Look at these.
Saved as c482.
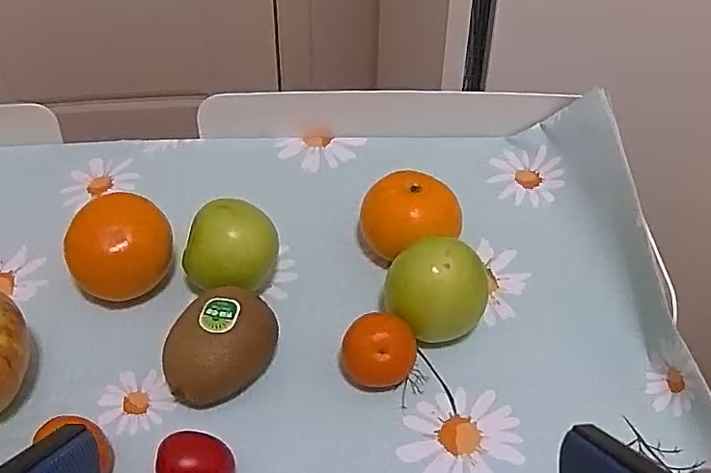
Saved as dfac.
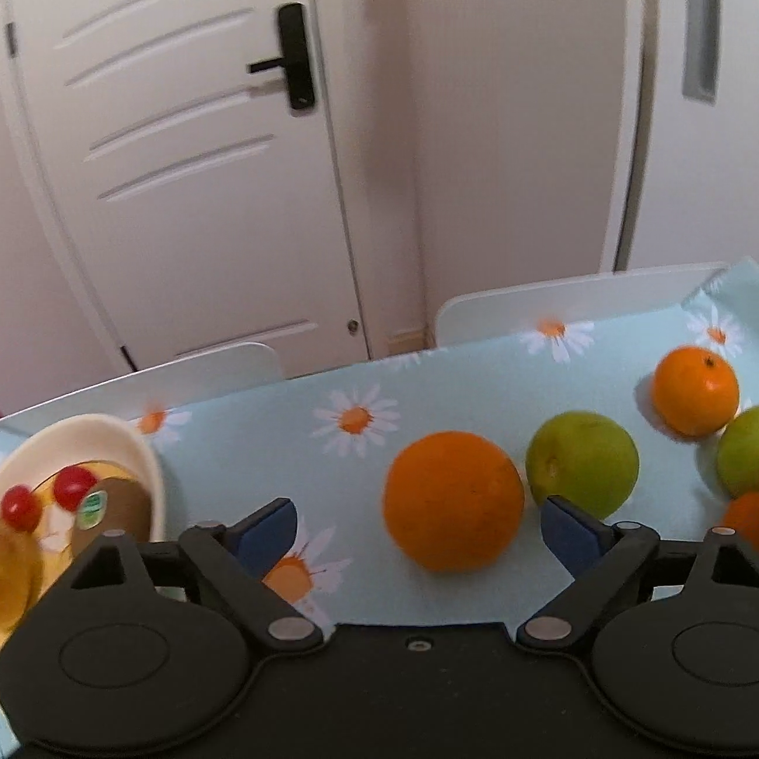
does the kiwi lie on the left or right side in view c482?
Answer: left
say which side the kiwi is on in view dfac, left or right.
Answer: left
